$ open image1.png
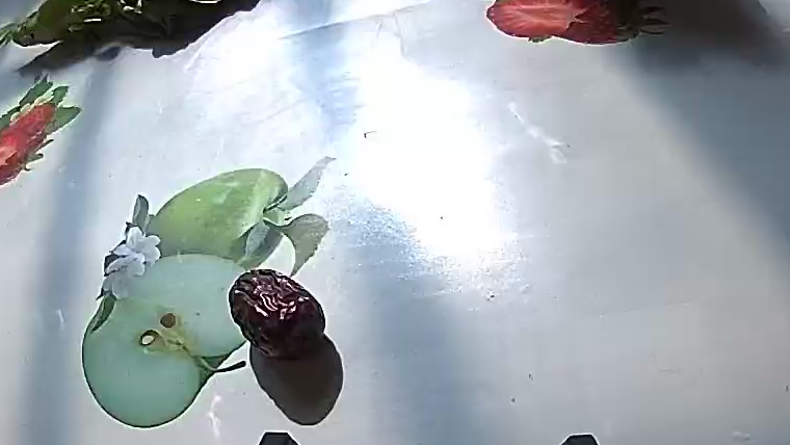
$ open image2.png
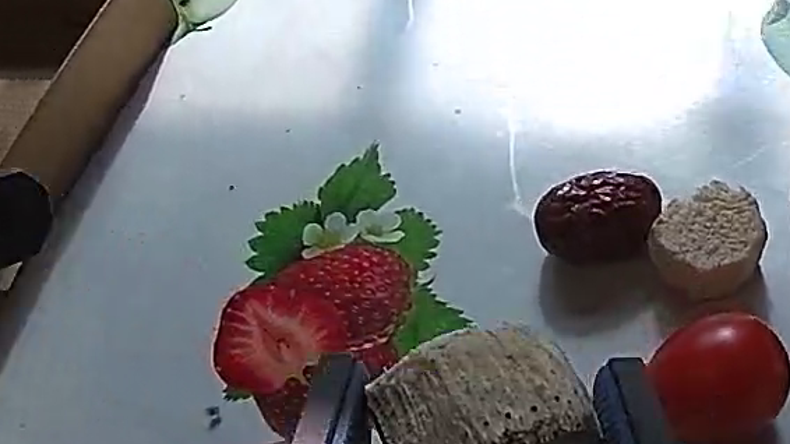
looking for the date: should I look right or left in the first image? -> left
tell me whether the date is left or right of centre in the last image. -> right
